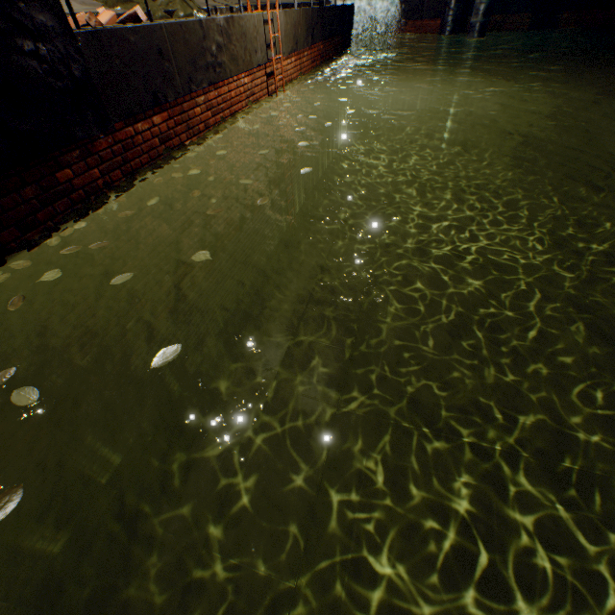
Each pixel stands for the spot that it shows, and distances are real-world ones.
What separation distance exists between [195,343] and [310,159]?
6973mm

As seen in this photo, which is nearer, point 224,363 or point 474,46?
point 224,363

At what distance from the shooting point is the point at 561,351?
6.36 meters

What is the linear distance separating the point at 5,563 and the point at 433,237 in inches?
421

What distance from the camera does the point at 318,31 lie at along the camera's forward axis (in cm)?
800

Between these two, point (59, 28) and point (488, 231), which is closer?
point (59, 28)

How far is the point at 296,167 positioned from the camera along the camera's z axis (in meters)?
8.30

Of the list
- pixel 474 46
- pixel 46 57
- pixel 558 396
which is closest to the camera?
pixel 46 57

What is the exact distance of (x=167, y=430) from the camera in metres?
4.47

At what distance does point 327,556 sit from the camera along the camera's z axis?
4090mm

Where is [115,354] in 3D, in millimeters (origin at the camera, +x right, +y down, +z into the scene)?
(-2223, 541, 3566)

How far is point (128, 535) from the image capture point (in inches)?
149

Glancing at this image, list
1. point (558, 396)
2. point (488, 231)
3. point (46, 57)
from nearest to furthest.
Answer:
point (46, 57)
point (558, 396)
point (488, 231)

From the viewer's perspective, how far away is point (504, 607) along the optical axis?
3797mm

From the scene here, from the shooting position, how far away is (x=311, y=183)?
9.90 m

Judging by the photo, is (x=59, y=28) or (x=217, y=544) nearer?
(x=59, y=28)

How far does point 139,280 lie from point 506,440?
6006mm

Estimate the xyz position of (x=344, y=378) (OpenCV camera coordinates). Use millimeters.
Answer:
(714, 1363, 5934)

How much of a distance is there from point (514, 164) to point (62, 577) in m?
17.4

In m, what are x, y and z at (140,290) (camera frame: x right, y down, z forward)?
(-2.04, -0.21, 3.77)

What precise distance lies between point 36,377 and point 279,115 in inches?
238

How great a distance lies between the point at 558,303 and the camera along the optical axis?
724 cm

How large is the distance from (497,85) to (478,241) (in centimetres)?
1114
